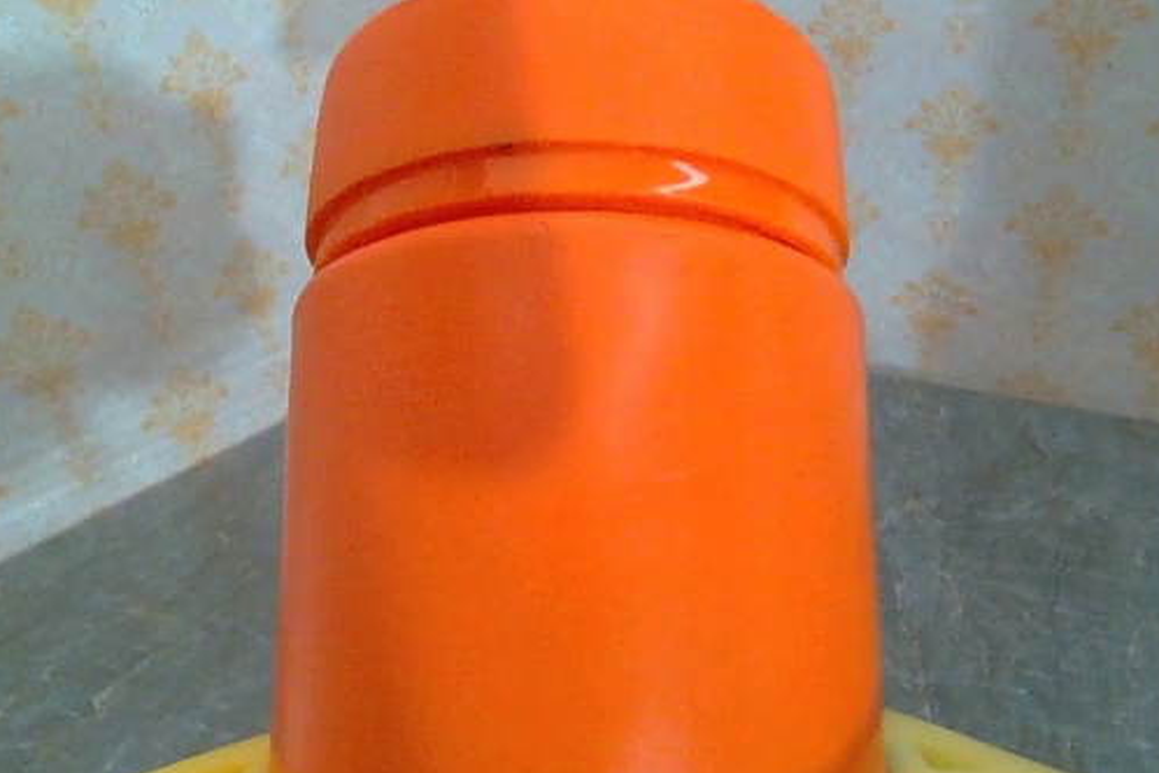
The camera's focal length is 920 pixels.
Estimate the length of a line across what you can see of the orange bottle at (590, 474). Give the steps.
Actual span ≈ 4.6 cm
Endpoints: (289, 474), (866, 474)
Apparent span = 866 − 289 = 577 px
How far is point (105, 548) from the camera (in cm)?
49.8
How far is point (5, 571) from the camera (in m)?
0.483
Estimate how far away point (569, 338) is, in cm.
6.1
